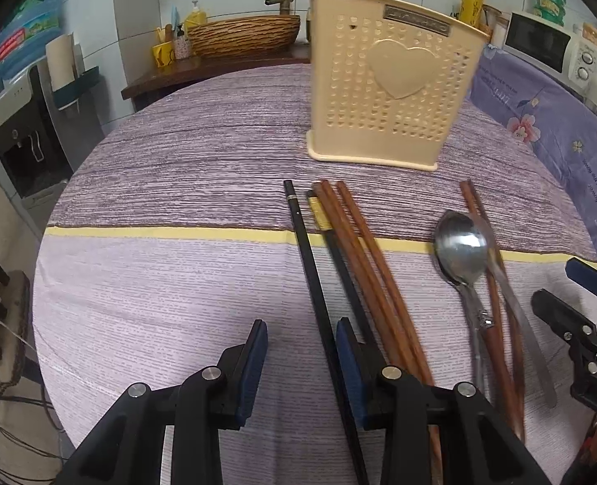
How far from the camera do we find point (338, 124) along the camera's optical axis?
0.197 metres

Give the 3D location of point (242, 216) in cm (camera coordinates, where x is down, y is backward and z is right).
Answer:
(-1.9, -17.8, -4.0)

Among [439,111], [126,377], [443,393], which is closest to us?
[443,393]

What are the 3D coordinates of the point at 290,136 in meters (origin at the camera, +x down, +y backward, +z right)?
(-0.112, -0.252, -0.008)

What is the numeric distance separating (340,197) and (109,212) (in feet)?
0.664

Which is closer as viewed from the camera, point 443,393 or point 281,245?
point 443,393

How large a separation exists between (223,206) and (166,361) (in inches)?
4.55

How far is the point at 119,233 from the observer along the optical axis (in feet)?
0.550

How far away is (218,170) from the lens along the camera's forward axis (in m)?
0.214

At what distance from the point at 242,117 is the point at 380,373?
31.1cm

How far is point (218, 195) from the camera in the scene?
0.631 ft

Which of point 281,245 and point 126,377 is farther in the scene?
point 281,245

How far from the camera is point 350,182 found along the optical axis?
0.204 meters

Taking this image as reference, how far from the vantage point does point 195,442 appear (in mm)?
43

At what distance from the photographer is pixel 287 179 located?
0.205 meters

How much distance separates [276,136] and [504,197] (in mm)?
262

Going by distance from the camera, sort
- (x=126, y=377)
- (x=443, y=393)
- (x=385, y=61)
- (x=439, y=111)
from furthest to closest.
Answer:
(x=439, y=111), (x=385, y=61), (x=126, y=377), (x=443, y=393)

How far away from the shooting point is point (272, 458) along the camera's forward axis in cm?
8.4

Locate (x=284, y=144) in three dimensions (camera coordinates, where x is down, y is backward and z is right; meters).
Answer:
(-0.098, -0.242, -0.014)

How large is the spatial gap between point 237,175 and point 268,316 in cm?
12.9

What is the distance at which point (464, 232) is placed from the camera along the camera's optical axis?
142mm

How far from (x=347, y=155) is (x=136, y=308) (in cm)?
20.8
